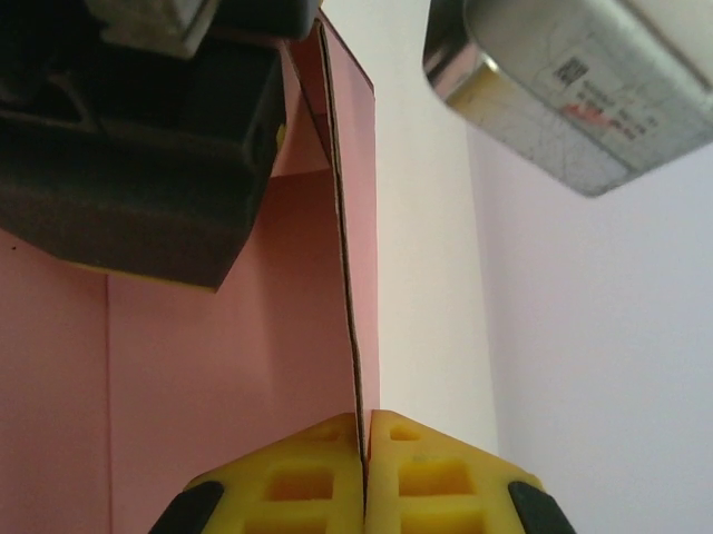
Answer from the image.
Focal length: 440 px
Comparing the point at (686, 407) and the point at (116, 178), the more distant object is the point at (686, 407).
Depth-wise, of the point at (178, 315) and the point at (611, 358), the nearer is the point at (178, 315).
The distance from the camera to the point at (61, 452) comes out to 0.128 metres.
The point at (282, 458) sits 0.071 metres from the camera.
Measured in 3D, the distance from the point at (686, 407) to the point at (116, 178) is 0.589 metres.
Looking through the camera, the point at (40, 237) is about 0.082 metres away.
